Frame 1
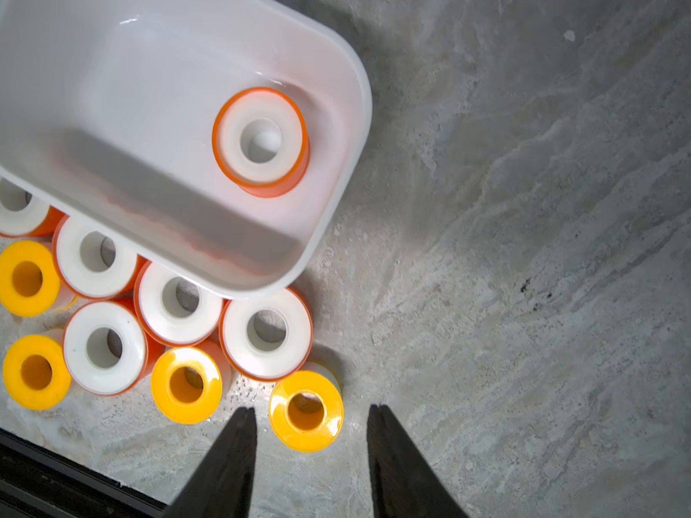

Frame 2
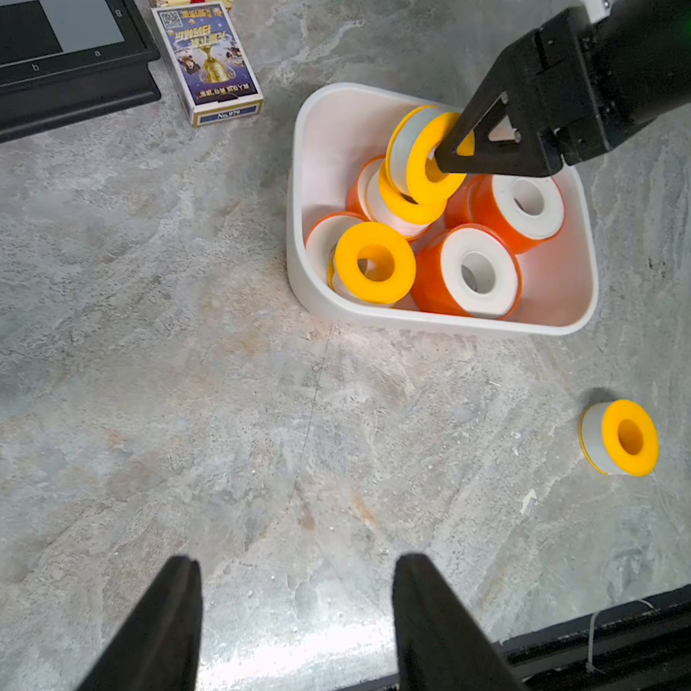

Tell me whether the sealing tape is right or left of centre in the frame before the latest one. left
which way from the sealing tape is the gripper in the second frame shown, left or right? left
